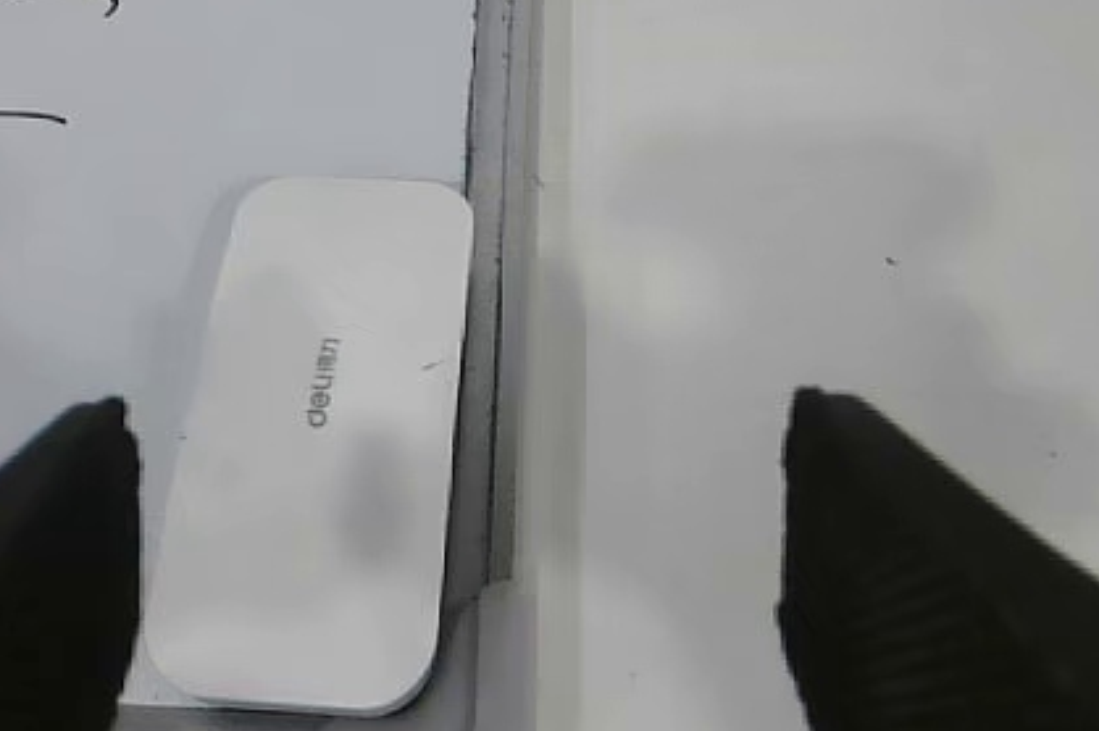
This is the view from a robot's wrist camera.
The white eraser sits 28.3 centimeters from the camera.
